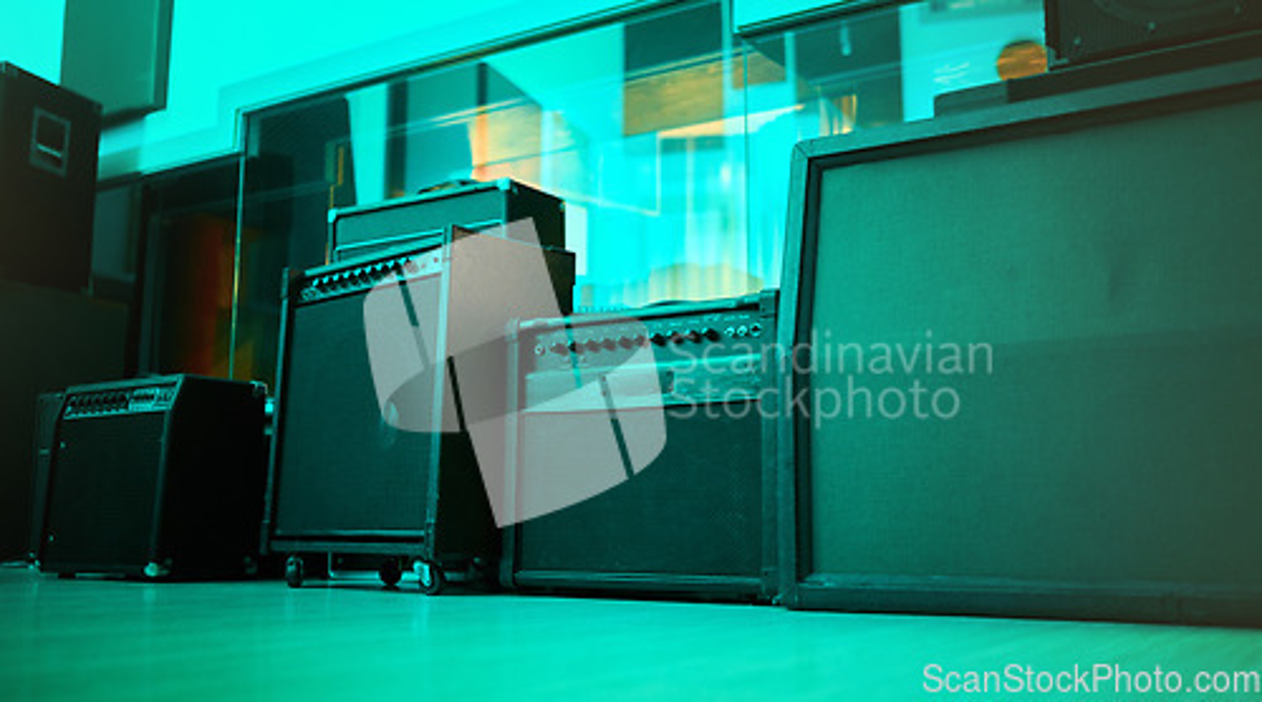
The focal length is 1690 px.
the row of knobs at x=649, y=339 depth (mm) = 3378
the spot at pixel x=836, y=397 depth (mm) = 3037
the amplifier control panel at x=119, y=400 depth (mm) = 4036
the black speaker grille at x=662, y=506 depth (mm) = 3316
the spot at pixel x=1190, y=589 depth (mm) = 2709
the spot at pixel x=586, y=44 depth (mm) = 4817
